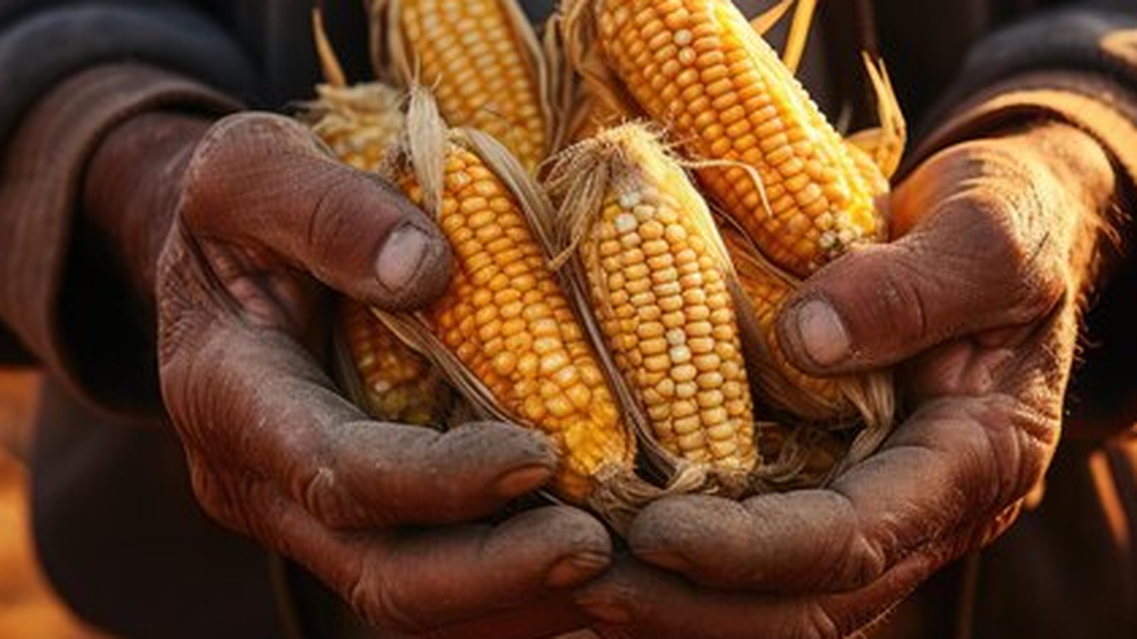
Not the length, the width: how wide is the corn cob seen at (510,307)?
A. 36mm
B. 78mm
A

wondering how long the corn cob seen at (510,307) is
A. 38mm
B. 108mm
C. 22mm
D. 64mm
B

